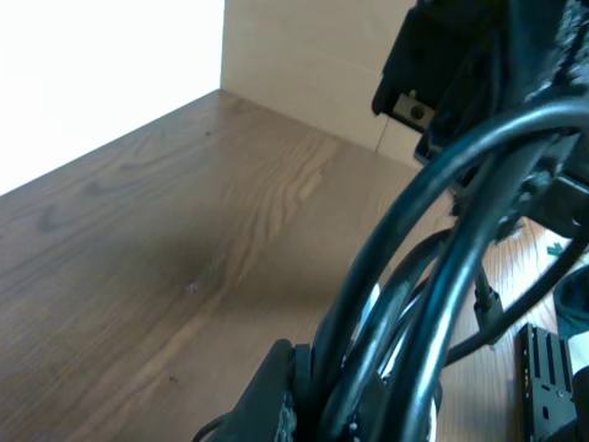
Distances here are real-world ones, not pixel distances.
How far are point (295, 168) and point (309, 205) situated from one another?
11.2cm

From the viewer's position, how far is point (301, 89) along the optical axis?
0.888 metres

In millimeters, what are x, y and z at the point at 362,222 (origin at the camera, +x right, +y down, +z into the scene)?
(119, 3, 689)

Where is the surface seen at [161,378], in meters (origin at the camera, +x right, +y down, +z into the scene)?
(-0.137, 0.163, 0.420)

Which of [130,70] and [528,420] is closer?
[528,420]

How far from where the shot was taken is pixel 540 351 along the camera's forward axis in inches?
20.35

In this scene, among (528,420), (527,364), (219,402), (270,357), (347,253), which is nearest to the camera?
(270,357)

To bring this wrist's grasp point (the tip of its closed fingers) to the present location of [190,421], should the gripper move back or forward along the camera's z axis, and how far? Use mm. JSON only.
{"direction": "forward", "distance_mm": 298}

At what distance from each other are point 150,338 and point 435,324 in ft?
1.454

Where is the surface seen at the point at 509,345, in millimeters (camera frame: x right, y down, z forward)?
(304, 176, 542)

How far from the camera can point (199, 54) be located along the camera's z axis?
85.3cm

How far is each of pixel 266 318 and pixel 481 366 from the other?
0.288 meters

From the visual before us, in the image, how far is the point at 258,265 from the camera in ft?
1.857

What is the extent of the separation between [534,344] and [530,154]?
1.848 ft

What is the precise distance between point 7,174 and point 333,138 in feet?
1.980

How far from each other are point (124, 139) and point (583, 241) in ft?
2.426

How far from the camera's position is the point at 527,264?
69.3cm

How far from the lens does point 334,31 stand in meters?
0.789

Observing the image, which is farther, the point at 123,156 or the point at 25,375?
the point at 123,156

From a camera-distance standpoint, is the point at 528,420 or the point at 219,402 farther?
the point at 528,420

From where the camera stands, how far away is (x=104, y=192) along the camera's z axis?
0.620 m

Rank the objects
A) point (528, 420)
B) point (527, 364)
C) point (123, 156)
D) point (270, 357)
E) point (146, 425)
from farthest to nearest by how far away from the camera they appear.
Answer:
point (123, 156), point (527, 364), point (528, 420), point (146, 425), point (270, 357)

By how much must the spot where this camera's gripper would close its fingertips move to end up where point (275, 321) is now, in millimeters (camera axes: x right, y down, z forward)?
(-28, 91, 405)

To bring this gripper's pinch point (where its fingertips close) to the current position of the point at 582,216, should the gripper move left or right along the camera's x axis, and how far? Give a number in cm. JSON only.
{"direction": "right", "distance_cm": 10.0}

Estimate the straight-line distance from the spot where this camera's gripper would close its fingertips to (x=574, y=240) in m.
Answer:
0.116

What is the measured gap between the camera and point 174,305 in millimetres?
491

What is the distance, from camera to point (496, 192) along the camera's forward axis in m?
0.076
